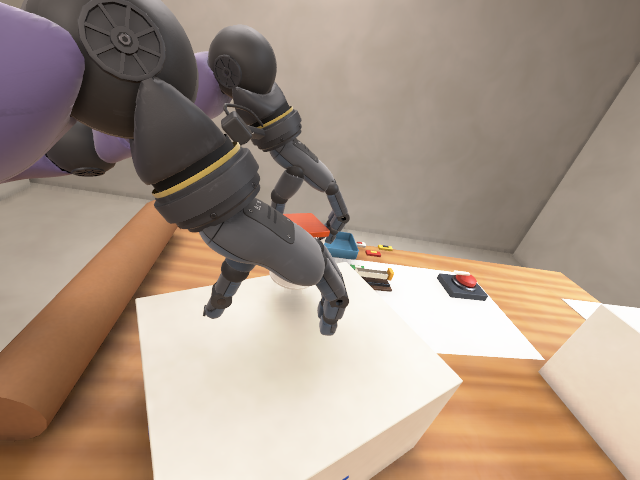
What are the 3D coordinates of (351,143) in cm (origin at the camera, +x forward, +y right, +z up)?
(239.8, 26.0, 79.6)

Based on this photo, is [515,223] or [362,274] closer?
[362,274]

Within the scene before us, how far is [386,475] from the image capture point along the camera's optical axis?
43.6cm

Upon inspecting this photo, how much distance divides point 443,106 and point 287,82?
4.077ft

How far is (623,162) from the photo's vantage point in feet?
7.416

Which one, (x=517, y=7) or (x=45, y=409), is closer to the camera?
(x=45, y=409)

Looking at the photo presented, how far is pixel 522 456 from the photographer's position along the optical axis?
1.663ft

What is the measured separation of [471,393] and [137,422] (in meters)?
0.604

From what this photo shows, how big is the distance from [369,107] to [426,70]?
48.2 cm

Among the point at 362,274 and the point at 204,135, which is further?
the point at 362,274

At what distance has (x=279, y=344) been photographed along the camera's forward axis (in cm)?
37.7

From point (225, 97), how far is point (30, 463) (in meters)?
0.509

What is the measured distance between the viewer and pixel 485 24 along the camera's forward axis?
2.064 metres

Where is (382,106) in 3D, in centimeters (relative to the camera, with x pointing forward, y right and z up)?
(227.5, 48.9, 104.4)

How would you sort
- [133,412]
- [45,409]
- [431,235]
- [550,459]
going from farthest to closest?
1. [431,235]
2. [550,459]
3. [133,412]
4. [45,409]

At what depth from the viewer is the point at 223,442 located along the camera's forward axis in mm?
270

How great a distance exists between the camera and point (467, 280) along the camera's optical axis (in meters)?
0.884

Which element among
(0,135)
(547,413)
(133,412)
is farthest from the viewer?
(547,413)

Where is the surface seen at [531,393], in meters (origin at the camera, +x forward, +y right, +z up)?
(0.631, 0.459, -0.333)

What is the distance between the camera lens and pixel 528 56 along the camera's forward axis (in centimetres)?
219.9

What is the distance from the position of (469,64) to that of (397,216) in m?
1.311

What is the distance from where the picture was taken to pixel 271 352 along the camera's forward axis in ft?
1.194

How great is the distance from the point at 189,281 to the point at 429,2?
237.2cm
